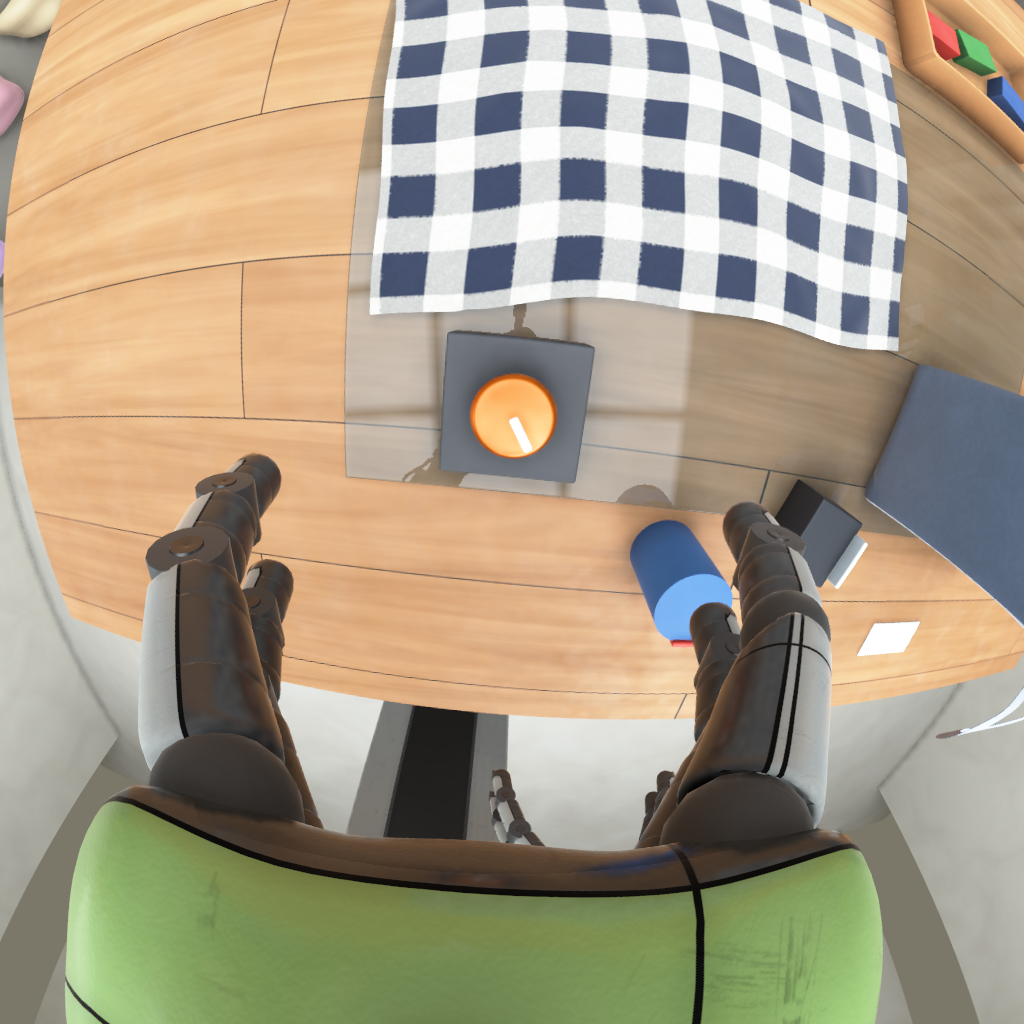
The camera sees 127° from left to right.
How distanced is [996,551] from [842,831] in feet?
12.49

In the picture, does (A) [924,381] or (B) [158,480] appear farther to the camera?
(B) [158,480]

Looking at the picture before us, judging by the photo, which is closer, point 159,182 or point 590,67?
point 590,67

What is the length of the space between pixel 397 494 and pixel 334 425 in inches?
2.96

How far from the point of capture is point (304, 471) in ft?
1.17

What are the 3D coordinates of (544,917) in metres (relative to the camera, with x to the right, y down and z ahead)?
(0.002, 0.028, 0.023)

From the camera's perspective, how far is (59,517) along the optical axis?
14.99 inches

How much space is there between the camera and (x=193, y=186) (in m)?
0.25

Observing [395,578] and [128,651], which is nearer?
[395,578]

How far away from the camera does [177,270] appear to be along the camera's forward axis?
11.00 inches

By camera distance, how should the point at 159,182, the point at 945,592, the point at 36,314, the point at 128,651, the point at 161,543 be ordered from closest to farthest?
the point at 161,543
the point at 159,182
the point at 36,314
the point at 945,592
the point at 128,651

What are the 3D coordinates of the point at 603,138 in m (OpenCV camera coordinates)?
(0.064, -0.261, 0.244)

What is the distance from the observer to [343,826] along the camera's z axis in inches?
77.81

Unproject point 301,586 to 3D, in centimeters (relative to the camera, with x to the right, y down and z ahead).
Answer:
(-20.0, 7.1, 40.4)

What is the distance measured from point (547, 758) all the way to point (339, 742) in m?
0.84

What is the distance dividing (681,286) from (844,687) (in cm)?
53.4

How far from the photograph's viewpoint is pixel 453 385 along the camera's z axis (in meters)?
0.30

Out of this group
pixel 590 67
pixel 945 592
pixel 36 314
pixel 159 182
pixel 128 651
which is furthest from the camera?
pixel 128 651

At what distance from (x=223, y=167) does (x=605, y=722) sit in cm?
174.1

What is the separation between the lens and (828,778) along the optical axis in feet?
5.99

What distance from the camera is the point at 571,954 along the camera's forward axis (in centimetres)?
2.0

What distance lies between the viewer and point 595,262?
0.28m
